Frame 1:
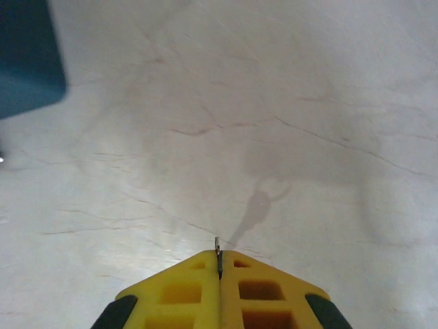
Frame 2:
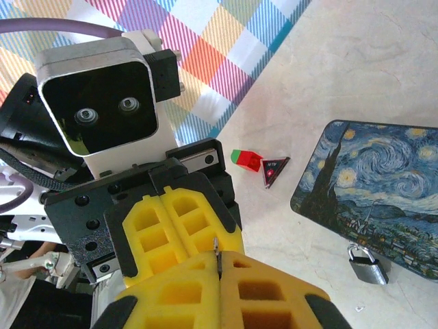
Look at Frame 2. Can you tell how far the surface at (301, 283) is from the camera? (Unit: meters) 0.068 meters
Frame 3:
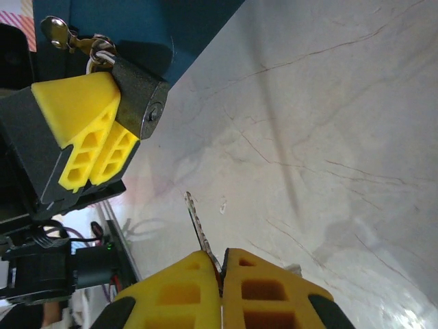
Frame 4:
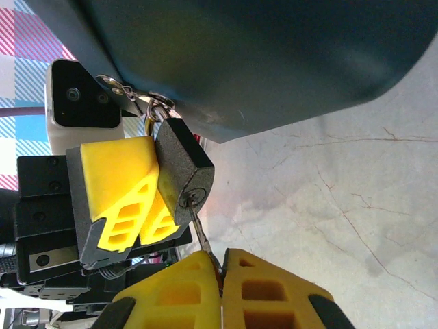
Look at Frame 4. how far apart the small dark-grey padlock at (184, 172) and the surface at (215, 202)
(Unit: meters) 0.207 meters
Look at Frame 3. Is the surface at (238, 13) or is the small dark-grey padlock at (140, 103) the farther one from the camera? the surface at (238, 13)
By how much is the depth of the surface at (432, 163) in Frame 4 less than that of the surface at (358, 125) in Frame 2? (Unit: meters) 0.220 meters
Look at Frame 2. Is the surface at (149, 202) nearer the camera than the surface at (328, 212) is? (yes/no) yes
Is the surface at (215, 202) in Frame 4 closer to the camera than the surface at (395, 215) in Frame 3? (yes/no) no
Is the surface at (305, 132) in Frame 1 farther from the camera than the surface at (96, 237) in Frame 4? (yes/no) yes
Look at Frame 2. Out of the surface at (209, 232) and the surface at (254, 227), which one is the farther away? the surface at (254, 227)
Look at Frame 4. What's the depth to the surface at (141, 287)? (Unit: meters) 0.067 meters
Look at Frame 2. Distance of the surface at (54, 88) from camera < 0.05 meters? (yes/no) no
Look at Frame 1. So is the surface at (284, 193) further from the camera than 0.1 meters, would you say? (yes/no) yes
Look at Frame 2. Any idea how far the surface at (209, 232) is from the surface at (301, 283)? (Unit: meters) 0.052 meters
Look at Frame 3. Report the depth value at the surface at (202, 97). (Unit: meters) 0.211 meters
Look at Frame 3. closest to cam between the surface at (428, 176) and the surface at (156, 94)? the surface at (428, 176)
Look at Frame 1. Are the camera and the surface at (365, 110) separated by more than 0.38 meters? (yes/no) no
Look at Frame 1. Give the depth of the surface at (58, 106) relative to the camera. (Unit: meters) 0.183 meters
